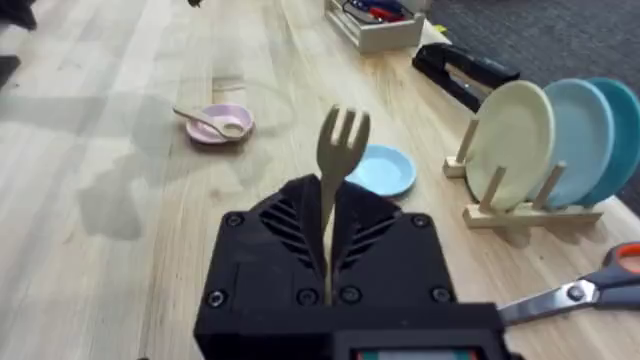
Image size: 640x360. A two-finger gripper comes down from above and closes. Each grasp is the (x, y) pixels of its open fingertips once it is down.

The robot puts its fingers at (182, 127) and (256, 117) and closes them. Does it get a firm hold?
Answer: Yes

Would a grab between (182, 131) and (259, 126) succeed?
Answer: Yes

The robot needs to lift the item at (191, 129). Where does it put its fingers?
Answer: [[182, 133], [258, 120]]

